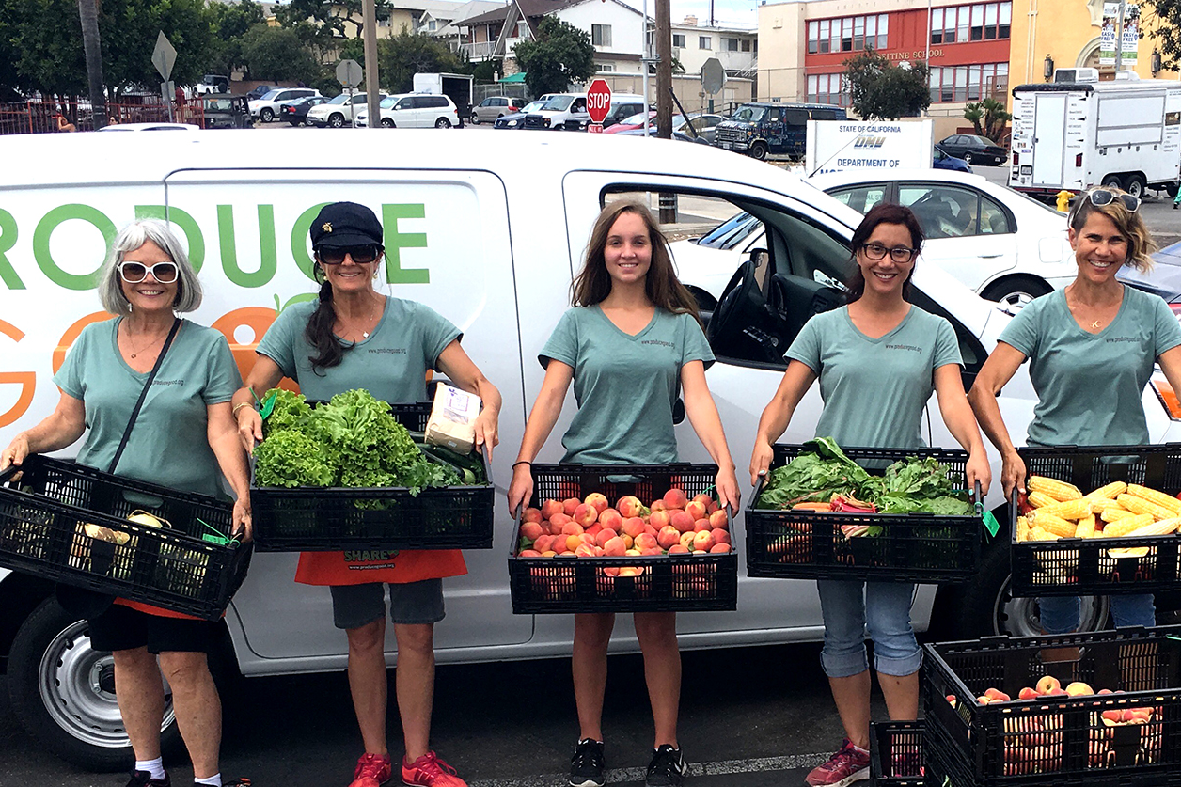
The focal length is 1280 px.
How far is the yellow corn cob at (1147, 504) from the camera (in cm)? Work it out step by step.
Edge pixels: (1120, 495), (1180, 516)
True size ≈ 18.1 cm
Size in the image = sqrt((1180 - 1120)^2 + (516 - 495)^2) = 64 px
Depth = focal length * true size / size in the image = 1280 * 18.1 / 64 = 362.0 cm
